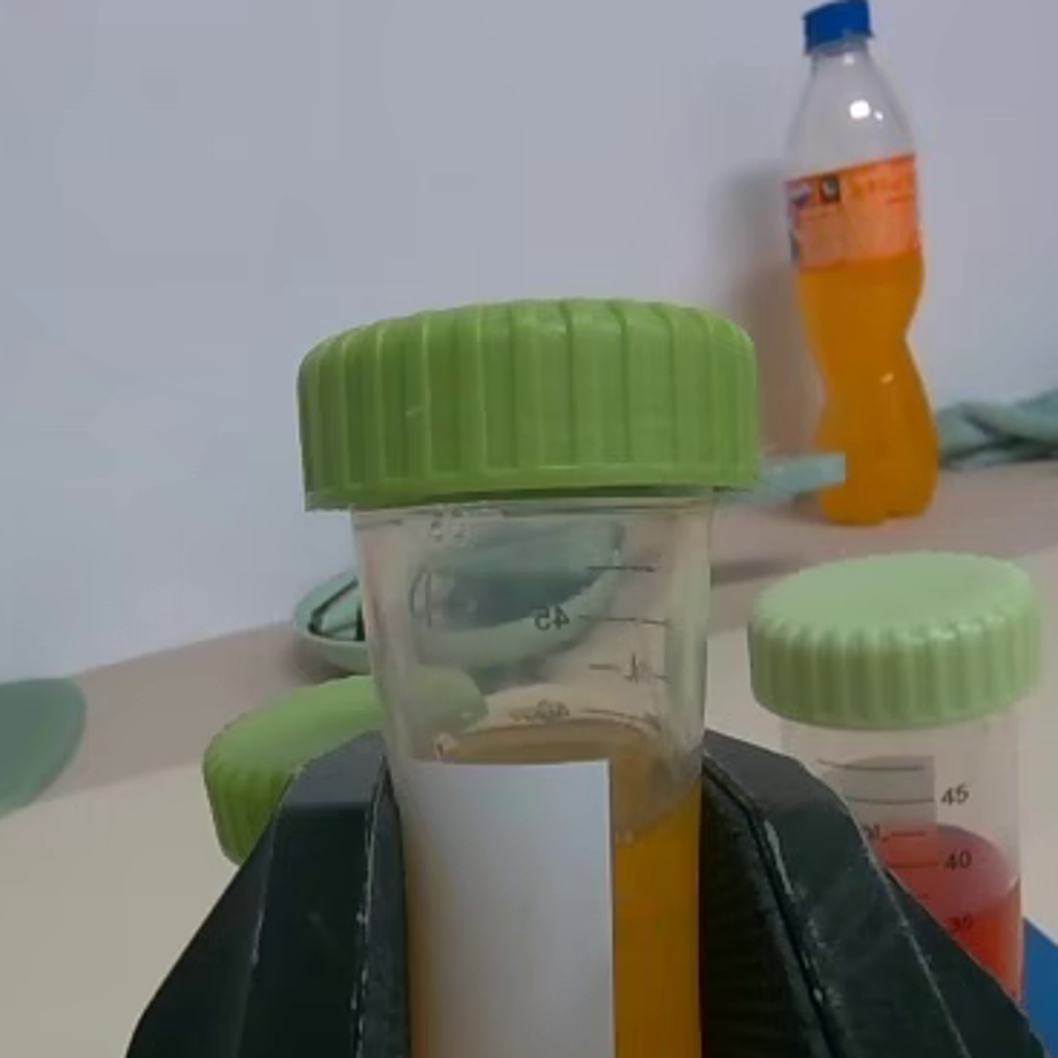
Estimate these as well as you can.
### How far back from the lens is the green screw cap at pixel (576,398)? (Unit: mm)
70 mm.

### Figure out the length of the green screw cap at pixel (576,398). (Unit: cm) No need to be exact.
It comes to about 3 cm.

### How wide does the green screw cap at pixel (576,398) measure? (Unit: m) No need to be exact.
Around 0.01 m, I'd say.

